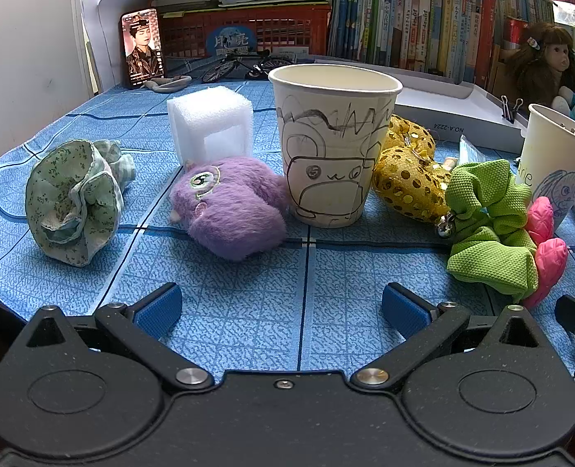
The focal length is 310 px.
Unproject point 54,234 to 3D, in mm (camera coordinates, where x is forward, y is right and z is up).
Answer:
(161, -153, -4)

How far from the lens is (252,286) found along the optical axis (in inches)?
6.35

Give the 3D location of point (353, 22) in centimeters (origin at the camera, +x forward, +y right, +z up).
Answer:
(48.5, 13.0, 40.6)

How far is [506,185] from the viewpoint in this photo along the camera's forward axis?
0.490ft

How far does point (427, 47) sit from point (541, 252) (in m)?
0.592

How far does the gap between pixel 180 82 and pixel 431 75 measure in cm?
43.2

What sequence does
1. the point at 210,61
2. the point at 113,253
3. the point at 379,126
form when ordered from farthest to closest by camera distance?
the point at 210,61 → the point at 113,253 → the point at 379,126

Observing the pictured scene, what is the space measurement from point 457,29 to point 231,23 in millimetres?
484

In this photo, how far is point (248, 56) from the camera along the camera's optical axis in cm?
50.4

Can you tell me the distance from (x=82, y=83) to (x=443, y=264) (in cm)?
55.2

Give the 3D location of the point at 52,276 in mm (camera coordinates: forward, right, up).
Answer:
(155, -152, -31)

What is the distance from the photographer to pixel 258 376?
6.3cm

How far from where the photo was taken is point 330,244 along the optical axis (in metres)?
0.186

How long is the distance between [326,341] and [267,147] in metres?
0.192

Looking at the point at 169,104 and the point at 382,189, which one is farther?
the point at 169,104

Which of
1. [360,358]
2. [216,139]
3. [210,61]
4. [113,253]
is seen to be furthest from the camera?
[210,61]

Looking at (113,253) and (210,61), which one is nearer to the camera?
(113,253)

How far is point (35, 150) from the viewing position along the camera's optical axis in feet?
0.906

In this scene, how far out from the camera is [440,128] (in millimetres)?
294

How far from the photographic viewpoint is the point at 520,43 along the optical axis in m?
0.421

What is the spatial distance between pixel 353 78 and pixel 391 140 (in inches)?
2.16

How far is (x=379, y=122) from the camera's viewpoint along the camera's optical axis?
15.0 centimetres

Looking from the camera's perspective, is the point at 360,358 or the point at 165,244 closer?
the point at 360,358
